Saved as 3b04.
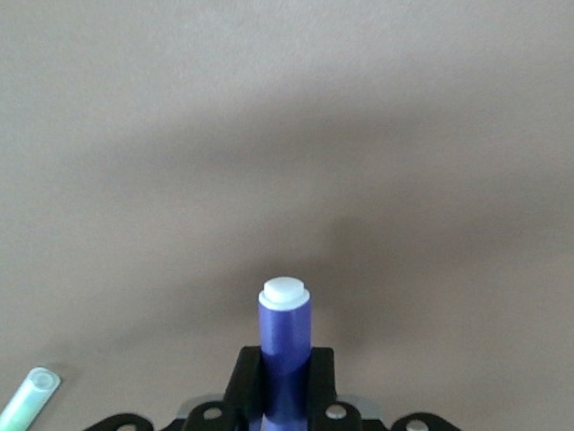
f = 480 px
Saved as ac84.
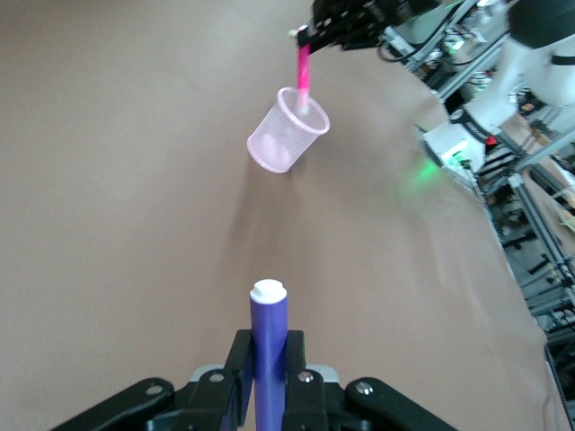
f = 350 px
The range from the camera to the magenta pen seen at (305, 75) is 49.1 centimeters.
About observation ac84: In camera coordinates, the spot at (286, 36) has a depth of 92.4 centimeters.
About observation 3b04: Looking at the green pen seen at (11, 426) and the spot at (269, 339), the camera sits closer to the spot at (269, 339).
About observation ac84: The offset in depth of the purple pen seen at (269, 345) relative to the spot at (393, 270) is -43.7 centimeters.
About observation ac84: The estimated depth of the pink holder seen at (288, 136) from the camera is 49.9 centimeters.
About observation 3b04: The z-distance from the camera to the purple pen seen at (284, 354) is 14.6 centimeters.
